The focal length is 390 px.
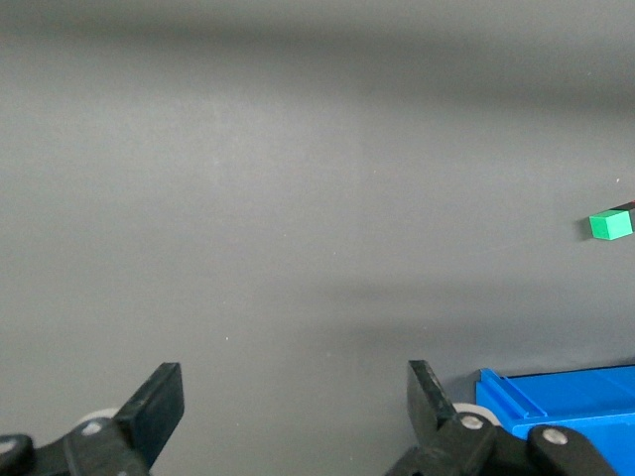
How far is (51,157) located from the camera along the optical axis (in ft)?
1.804

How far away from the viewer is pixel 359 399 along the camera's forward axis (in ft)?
2.015

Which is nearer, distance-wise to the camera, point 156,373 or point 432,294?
point 156,373

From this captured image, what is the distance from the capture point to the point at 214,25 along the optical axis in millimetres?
537

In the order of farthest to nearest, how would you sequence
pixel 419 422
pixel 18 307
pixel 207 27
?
pixel 18 307, pixel 207 27, pixel 419 422

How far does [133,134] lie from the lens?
0.551 meters

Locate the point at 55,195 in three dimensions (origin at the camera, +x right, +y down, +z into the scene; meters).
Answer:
(-0.388, -0.068, 0.557)

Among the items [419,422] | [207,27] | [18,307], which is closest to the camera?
[419,422]

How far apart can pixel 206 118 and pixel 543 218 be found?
0.529 m

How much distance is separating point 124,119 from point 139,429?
540mm

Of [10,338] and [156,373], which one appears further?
[10,338]

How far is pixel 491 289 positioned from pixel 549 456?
553 mm

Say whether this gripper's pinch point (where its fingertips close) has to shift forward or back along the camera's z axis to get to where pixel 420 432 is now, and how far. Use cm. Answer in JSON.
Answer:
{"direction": "back", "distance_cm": 3.1}

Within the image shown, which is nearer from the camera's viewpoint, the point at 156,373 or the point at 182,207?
the point at 156,373

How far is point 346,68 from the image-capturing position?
55.1cm

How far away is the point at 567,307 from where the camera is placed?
609mm

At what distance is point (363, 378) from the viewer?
610 mm

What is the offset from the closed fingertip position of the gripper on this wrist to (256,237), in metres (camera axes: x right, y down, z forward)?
(-0.086, -0.069, 0.412)

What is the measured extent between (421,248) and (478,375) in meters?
0.231

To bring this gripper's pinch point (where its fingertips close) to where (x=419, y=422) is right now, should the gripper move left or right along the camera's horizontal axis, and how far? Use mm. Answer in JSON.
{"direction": "right", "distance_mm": 45}

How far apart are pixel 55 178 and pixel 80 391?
1.079 ft

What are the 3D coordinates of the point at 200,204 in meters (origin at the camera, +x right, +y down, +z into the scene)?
(-0.177, -0.055, 0.567)

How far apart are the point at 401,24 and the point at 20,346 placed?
29.27 inches

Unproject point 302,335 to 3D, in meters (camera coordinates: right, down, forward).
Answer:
(-0.029, 0.145, 0.598)

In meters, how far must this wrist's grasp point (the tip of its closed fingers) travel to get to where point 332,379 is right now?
0.472

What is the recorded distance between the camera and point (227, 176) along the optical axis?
0.564 metres

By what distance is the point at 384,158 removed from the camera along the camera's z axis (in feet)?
1.868
